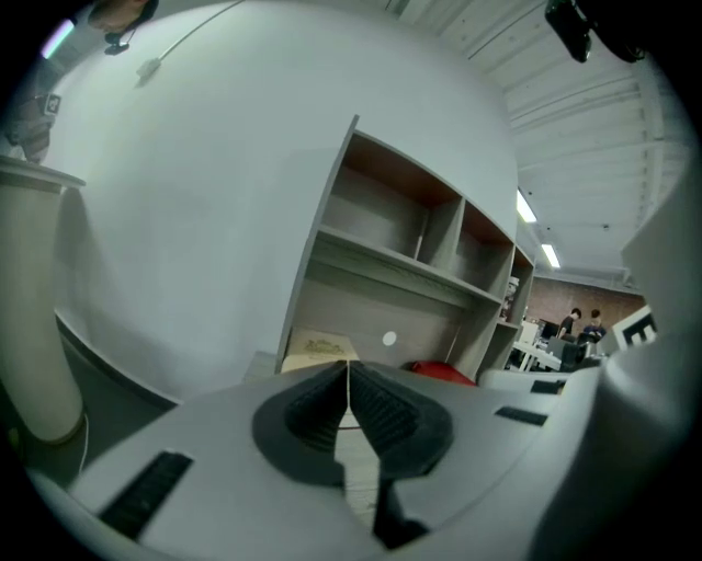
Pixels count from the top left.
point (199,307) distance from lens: 0.34 m
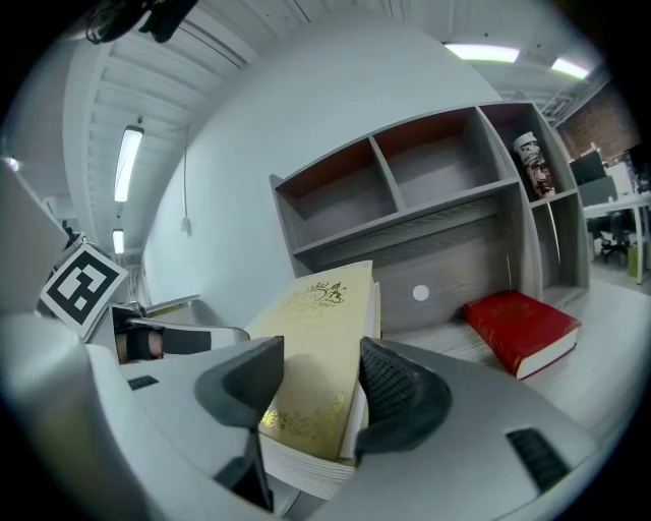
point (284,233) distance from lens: 0.42 m
